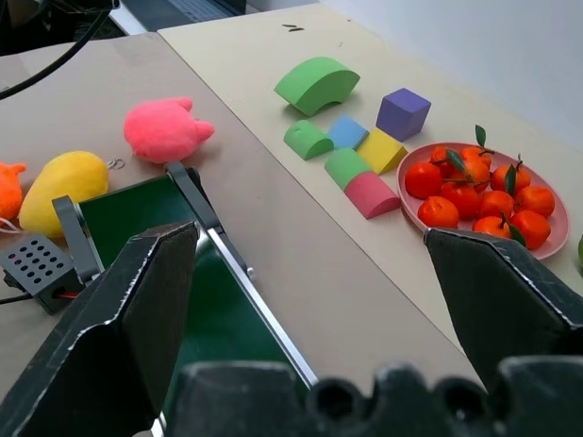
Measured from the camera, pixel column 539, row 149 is 0.54 meters away.
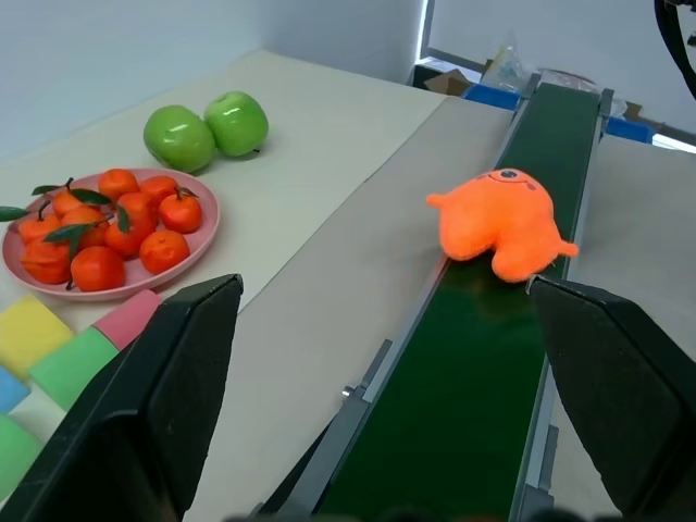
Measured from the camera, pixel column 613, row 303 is 0.08 meters away.
